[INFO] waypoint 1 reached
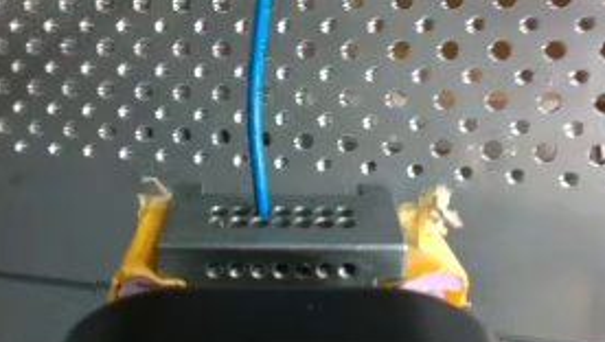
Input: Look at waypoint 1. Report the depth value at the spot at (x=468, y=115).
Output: 27.4 centimeters
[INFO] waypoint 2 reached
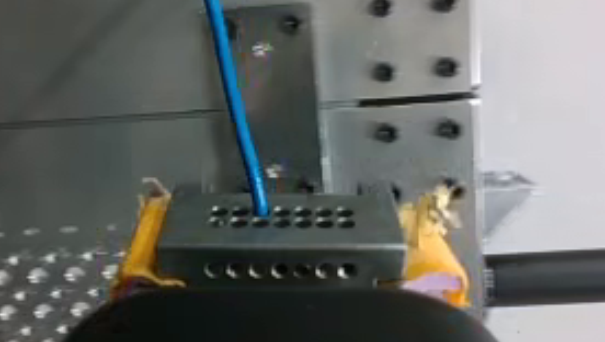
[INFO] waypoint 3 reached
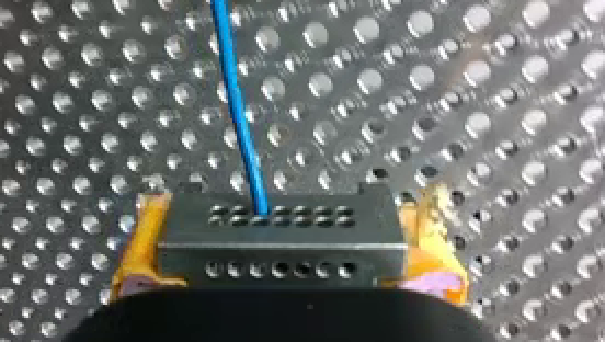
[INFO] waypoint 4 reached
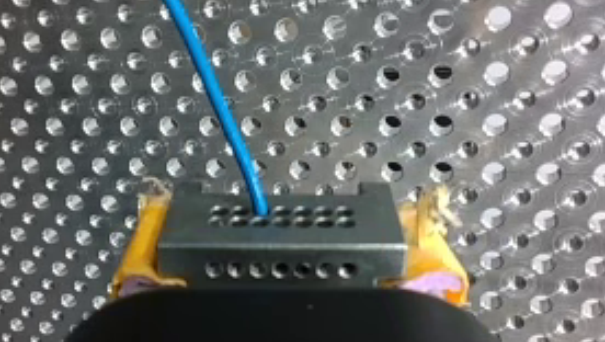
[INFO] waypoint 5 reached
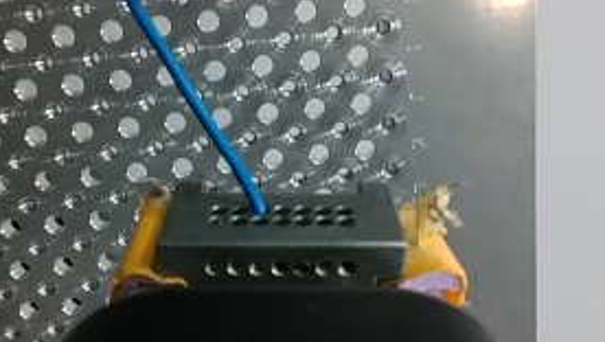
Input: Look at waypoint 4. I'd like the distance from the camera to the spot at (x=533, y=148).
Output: 25.8 centimeters
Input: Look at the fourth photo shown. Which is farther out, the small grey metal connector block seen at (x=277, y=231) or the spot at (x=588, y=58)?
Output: The spot at (x=588, y=58)
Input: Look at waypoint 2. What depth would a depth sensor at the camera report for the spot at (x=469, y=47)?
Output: 31.8 centimeters
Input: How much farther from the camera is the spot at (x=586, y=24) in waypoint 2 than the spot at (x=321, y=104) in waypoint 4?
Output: 6.5 centimeters
